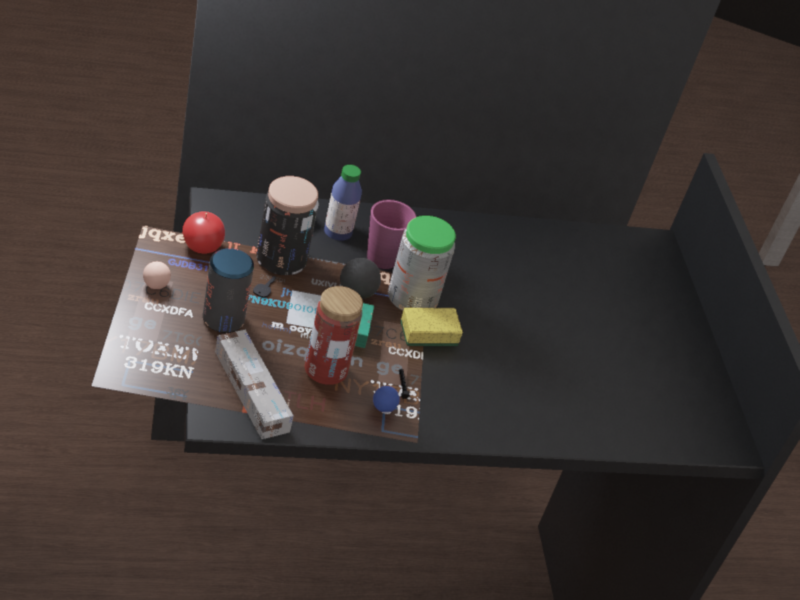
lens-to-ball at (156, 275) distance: 201 cm
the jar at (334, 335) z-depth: 189 cm
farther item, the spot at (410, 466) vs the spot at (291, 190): The spot at (410, 466)
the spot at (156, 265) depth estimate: 202 cm
